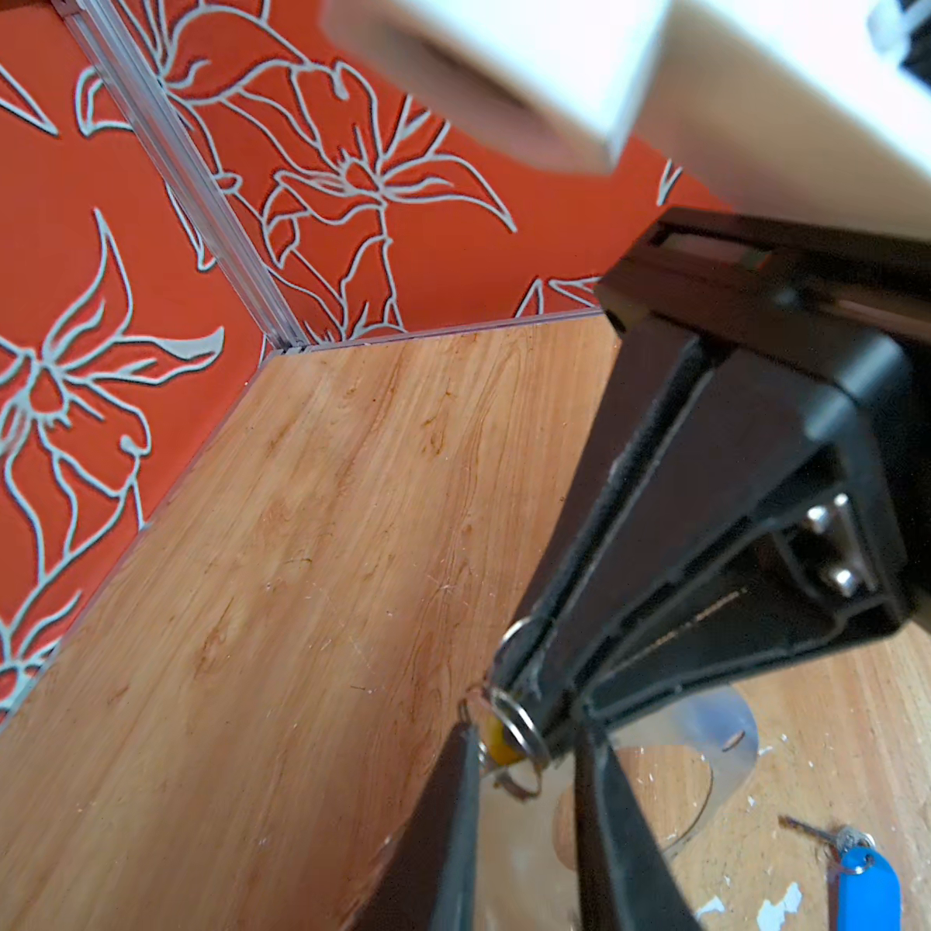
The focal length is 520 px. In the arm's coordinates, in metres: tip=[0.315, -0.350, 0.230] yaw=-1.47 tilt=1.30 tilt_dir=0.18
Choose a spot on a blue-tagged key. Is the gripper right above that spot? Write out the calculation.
Blue-tagged key: pixel (870, 903)
Where the gripper would land: (519, 751)
Error right in the image ≈ 0.092 m
Error up in the image ≈ 0.002 m
Image right, in the arm's axes = (cos(yaw), sin(yaw)) = (cos(-1.47), sin(-1.47)) = (0.101, -0.995)
Image up, in the arm's axes = (-sin(yaw), cos(yaw)) = (0.995, 0.101)
Move = error right × image right + error up × image up = 0.092 × (0.101, -0.995) + 0.002 × (0.995, 0.101) = (0.011, -0.091) m
Target = tip + move = (0.315, -0.350) + (0.011, -0.091) = (0.326, -0.441) m
Distance to move = √(0.011² + (-0.091)²) = 0.092 m
Lined up (within 0.02 m)? 0.092 ≥ 0.02, so no
